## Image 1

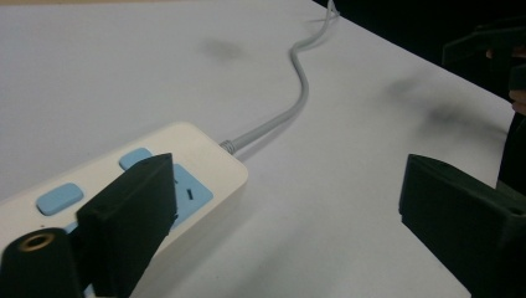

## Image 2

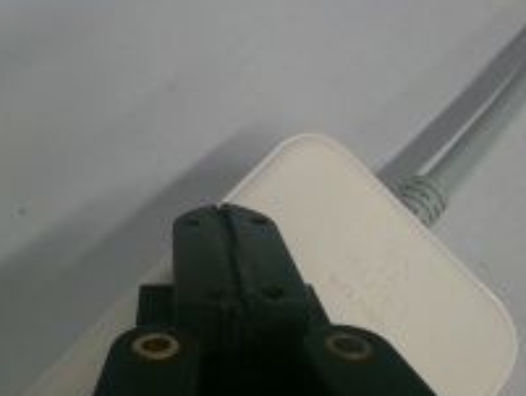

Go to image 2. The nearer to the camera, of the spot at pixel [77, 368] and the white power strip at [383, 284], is the spot at pixel [77, 368].
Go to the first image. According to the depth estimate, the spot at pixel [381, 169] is 263 mm from the camera.
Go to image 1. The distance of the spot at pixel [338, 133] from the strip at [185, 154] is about 173 mm.
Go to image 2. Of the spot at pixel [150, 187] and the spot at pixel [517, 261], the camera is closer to the spot at pixel [150, 187].
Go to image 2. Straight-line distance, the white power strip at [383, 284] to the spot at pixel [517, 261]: 69 mm.
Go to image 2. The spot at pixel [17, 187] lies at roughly 134 mm from the camera.
